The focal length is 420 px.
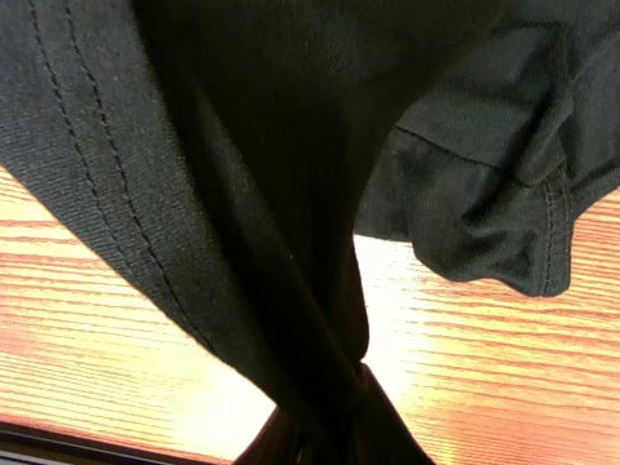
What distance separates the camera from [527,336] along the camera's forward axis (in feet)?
0.659

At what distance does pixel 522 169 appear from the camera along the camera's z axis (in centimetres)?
13.5

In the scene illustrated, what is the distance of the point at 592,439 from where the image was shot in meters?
0.231

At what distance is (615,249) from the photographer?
16.9cm

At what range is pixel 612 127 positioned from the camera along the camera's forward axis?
13.1cm

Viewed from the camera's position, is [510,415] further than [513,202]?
Yes

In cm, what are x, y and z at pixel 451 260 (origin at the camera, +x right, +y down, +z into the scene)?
(5.6, 1.1, 16.2)

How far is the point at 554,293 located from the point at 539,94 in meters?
0.085

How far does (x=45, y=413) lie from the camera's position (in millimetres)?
315

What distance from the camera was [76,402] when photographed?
30.0 cm

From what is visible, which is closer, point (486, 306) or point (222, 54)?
point (222, 54)

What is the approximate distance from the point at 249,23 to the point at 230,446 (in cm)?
27.5

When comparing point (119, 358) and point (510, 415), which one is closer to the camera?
point (510, 415)

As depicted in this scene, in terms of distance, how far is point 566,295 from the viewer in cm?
18.5

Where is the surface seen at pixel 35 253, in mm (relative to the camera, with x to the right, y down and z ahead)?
(-145, 11, 229)

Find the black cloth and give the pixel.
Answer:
[248,154]

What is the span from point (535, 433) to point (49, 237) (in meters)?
0.290
